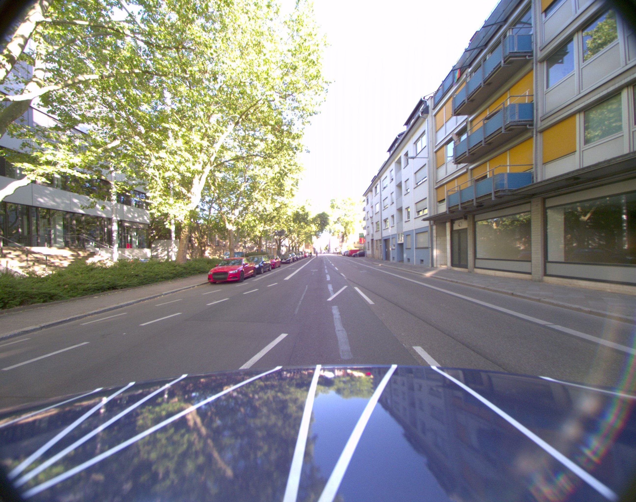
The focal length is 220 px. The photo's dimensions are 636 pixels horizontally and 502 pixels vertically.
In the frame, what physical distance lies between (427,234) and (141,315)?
19.0 metres

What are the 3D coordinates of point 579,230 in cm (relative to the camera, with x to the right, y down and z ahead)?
(1478, -133, 1270)

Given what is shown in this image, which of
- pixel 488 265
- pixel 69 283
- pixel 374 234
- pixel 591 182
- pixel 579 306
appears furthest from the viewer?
pixel 374 234

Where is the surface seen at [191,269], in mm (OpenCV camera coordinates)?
(-8419, 1073, 14752)

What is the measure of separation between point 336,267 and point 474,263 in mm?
11985

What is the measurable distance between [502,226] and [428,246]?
5.78m

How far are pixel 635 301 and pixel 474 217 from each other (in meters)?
7.47

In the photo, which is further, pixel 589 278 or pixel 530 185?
pixel 530 185

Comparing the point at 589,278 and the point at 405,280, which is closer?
the point at 589,278

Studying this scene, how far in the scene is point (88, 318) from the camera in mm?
6396

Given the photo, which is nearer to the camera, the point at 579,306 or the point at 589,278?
the point at 579,306

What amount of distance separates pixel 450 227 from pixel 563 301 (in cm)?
921

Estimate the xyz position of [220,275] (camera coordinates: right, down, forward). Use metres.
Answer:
(-5.23, 1.18, 11.77)

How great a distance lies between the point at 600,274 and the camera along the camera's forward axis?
7.07 meters

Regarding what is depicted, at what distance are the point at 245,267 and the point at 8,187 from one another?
874cm

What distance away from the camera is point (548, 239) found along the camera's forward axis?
8.65m

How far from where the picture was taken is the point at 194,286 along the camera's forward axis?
11889 millimetres

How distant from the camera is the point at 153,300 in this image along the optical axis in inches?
345

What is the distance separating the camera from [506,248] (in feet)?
41.9

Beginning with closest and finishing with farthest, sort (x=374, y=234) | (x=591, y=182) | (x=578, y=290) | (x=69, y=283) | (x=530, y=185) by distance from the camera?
(x=591, y=182) → (x=578, y=290) → (x=69, y=283) → (x=530, y=185) → (x=374, y=234)

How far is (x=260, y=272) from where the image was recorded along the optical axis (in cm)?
1697

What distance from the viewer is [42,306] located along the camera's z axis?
7.03 meters

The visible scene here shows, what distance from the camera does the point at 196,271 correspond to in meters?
15.5
